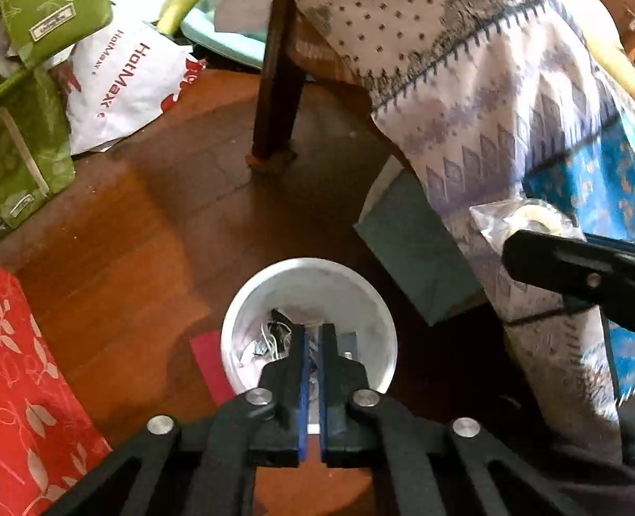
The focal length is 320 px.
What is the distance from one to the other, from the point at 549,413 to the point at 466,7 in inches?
16.26

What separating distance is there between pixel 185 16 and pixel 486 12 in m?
0.826

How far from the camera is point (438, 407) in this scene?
50.1 centimetres

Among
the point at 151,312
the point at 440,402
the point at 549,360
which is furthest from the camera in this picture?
the point at 440,402

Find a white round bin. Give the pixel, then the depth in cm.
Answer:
(316, 283), 37.5 cm

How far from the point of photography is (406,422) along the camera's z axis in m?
0.071

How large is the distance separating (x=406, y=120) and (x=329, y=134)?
19.67 inches

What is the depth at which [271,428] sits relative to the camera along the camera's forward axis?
0.073 meters

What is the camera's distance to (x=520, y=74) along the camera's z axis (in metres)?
0.160

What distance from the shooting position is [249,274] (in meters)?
0.523

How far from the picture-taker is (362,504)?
415 millimetres

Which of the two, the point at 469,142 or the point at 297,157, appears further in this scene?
the point at 297,157

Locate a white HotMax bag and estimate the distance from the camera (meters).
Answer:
(124,75), 0.456 meters

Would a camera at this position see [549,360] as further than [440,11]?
Yes

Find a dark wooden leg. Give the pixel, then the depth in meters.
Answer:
(277,75), 0.405 meters

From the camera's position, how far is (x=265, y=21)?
334mm

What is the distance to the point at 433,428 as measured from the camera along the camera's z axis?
2.74 inches

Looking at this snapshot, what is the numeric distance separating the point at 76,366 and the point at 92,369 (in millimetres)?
33

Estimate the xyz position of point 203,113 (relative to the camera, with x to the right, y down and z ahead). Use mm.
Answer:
(-254, -322, 628)

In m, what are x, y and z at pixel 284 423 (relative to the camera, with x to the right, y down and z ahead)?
(-0.009, 0.043, 0.076)

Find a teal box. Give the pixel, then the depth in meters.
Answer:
[415,252], 0.526 meters
